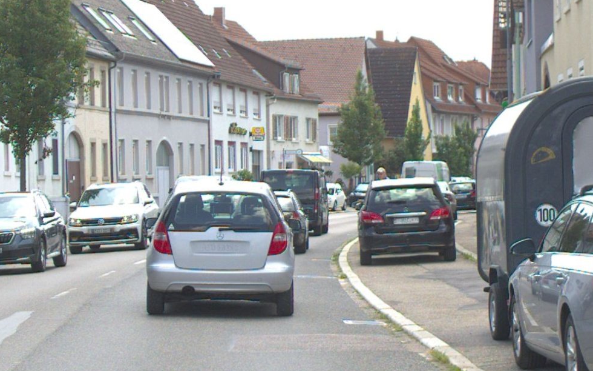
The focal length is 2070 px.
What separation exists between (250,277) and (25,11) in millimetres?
31527

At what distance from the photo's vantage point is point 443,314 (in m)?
22.9

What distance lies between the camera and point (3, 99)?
64.6 metres

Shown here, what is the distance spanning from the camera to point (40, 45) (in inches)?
2163

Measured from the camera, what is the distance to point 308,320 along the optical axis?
22.4 meters

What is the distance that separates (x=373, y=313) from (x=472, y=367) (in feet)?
22.6

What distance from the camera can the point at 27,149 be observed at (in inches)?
2709

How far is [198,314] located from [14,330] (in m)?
2.82

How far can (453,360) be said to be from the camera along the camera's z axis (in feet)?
57.9

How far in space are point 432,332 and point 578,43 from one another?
24.8 metres

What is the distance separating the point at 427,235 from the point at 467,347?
19338 millimetres

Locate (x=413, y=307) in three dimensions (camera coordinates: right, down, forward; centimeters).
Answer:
(135, 140, 2407)

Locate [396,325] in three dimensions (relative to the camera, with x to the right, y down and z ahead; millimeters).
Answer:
(1052, 1462, 21808)

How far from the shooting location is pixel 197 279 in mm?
23689

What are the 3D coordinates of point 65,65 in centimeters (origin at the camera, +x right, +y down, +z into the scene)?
(-607, -313, 5413)

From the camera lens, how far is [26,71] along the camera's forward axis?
177 feet

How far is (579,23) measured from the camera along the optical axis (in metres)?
44.4
